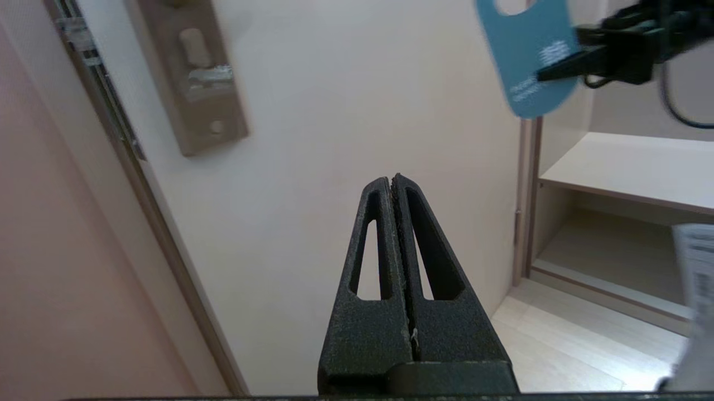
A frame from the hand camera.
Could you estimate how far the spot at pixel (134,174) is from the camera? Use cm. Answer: 38.3 cm
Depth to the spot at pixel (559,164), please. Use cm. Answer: 116.0 cm
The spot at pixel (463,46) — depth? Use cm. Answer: 72.2 cm
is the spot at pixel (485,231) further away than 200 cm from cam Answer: nope
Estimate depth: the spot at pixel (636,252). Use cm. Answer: 122.8 cm
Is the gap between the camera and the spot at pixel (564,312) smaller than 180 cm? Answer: yep
